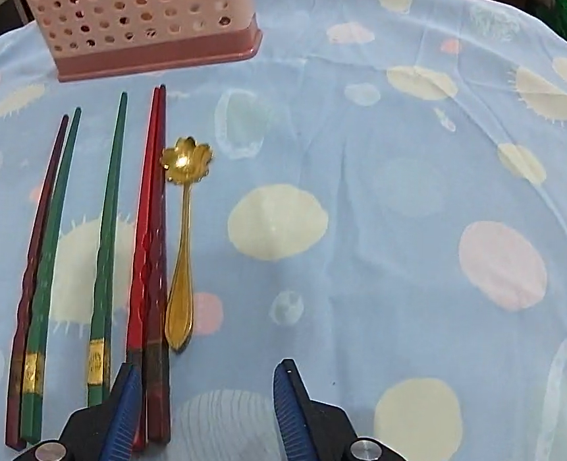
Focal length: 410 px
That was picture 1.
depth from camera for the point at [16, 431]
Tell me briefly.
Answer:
Maybe 12.2 cm.
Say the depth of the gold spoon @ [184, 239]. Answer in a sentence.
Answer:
I'd estimate 18.7 cm.
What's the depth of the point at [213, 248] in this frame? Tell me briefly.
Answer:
Approximately 18.2 cm.
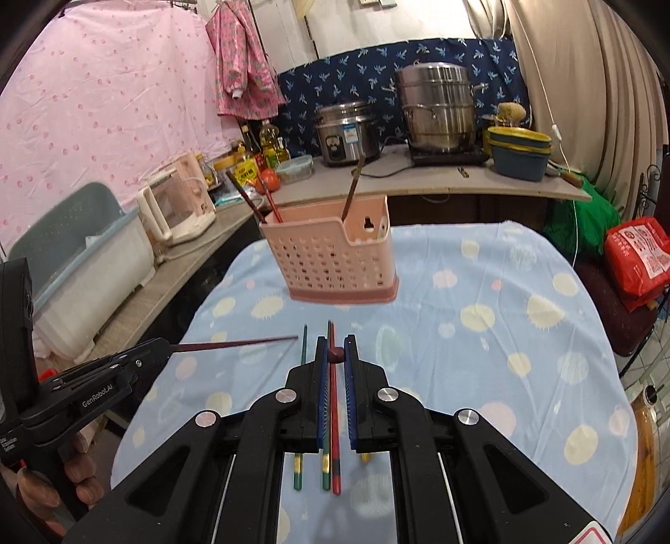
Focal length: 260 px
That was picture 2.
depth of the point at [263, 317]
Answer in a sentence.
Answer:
It's roughly 43.1 cm from the lens.
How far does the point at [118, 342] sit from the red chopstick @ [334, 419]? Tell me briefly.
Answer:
Somewhere around 44.5 cm.
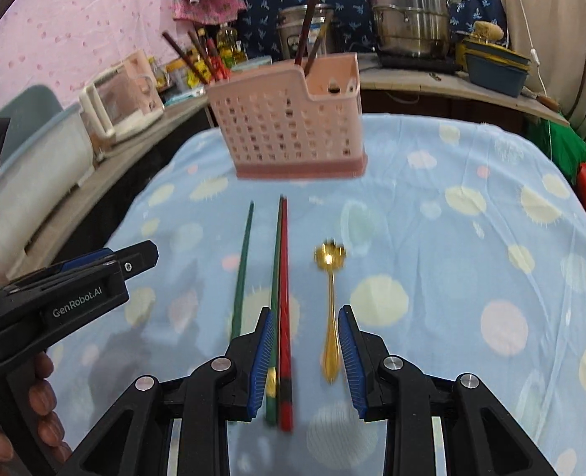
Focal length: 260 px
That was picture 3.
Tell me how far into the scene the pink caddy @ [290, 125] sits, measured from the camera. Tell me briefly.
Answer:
Roughly 28.3 cm from the viewpoint.
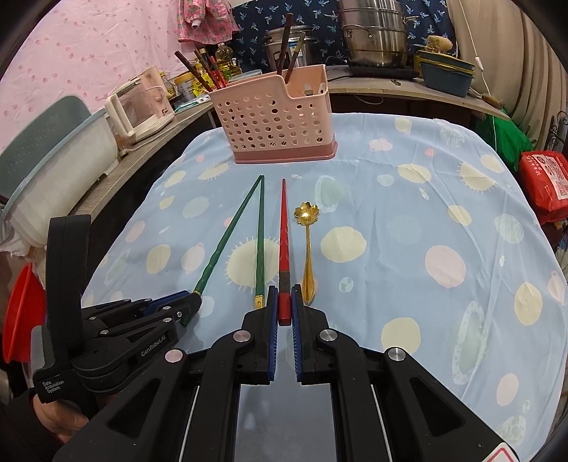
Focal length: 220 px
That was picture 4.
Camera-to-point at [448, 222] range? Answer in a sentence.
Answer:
I'd estimate 19.9 cm.
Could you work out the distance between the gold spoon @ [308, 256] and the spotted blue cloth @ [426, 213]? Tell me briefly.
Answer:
Estimated: 14.7 cm.
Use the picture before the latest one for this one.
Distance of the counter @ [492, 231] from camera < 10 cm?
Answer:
nope
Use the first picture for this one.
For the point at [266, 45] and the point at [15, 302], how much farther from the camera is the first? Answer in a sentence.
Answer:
Depth difference is 14.8 cm.
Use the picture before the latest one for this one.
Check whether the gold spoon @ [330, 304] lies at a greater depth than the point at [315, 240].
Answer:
nope
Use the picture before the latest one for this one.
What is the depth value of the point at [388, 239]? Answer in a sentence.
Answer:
It's about 22.9 cm away.
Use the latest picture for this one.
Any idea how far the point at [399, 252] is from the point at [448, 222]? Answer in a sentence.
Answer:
I get 8.0 cm.
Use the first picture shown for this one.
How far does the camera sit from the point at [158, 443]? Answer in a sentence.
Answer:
It's roughly 12.7 cm from the lens.
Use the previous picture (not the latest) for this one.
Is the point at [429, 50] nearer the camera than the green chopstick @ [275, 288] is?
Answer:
nope
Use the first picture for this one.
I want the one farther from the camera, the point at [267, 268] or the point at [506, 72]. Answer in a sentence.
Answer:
The more distant is the point at [506, 72].
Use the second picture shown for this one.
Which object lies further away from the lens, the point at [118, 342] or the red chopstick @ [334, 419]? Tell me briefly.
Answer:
The point at [118, 342], by depth.
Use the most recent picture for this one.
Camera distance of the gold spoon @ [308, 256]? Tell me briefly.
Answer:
21.9 cm from the camera.
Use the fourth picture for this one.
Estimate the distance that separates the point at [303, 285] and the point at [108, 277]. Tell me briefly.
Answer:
Just about 31.0 cm.
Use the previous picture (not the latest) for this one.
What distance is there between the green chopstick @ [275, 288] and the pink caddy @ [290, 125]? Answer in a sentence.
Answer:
It comes to 18.7 cm.
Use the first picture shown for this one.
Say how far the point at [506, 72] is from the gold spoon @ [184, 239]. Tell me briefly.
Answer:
Looks like 27.5 cm.
